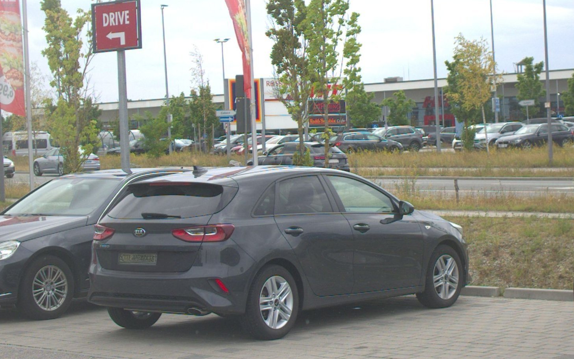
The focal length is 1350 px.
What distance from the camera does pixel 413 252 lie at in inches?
498

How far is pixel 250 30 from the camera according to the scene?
2265cm

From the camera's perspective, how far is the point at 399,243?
493 inches

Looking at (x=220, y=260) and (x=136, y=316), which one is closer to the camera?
(x=220, y=260)

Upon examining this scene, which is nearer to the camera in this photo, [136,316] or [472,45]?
[136,316]

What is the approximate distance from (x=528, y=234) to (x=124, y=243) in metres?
12.5

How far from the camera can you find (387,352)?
10566 mm

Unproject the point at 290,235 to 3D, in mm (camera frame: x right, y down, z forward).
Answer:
(29, 469, 11381)

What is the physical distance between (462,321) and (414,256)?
75cm

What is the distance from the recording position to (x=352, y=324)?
12474 millimetres

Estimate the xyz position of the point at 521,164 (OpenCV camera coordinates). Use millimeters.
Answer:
(9274, -594, 53383)

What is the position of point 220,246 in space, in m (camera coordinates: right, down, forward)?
(-0.54, 0.54, 10.95)

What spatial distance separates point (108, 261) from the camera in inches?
455

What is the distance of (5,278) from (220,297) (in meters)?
2.87

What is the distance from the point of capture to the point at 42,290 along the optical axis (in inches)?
515

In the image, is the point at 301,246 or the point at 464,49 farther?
the point at 464,49

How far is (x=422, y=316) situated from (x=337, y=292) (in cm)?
154

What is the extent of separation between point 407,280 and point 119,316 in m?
2.72

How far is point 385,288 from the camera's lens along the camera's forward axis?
12.4 m

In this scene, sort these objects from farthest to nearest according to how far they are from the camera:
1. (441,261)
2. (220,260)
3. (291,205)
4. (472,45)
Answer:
(472,45) > (441,261) > (291,205) > (220,260)

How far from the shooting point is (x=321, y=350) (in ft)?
35.3

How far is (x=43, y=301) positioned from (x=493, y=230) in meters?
12.0

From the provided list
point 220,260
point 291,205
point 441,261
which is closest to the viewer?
point 220,260
